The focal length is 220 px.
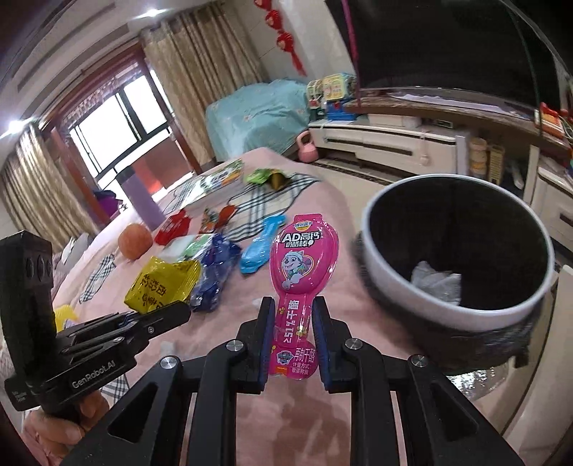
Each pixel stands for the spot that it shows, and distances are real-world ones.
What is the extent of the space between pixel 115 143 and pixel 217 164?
2.330 metres

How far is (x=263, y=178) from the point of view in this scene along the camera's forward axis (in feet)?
1.324

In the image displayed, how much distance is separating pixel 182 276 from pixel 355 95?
4.698ft

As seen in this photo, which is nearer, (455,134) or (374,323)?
(374,323)

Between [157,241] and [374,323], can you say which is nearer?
[374,323]

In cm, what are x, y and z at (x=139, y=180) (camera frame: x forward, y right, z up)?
(46.7, -40.2, 17.7)

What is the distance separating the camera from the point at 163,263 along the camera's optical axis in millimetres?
154

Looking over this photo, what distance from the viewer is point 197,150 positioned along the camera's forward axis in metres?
2.112

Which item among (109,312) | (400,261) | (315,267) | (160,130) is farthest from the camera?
(160,130)

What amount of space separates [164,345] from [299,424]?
0.186 metres

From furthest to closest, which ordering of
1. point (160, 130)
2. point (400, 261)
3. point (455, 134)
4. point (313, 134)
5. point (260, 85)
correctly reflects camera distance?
point (160, 130) > point (260, 85) > point (313, 134) > point (455, 134) > point (400, 261)

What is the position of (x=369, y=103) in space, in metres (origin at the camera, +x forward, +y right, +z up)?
(0.972, 0.432, 0.786)

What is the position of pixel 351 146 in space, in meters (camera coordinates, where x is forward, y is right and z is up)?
(1.286, 0.390, 0.646)

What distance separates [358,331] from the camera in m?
0.158

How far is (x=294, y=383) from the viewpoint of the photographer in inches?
5.74

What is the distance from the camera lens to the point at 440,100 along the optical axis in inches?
25.93

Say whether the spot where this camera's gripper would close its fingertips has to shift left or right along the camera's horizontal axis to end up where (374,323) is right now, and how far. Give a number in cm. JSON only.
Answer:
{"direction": "right", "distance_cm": 6.4}

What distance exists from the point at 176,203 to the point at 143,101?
11.895 feet

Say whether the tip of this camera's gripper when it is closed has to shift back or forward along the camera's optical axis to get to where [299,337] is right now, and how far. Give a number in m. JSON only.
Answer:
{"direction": "back", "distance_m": 0.021}

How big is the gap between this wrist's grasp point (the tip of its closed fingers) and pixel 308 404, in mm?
78

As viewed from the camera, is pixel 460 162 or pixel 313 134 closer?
pixel 460 162

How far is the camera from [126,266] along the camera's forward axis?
1.407ft

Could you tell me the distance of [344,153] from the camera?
146.9cm

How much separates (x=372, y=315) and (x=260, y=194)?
30.9cm

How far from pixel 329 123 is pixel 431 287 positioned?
1.436 metres

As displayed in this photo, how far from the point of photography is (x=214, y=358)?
6.7cm

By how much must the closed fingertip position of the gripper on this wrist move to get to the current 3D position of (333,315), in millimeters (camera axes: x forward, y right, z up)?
(47, 34, -21)
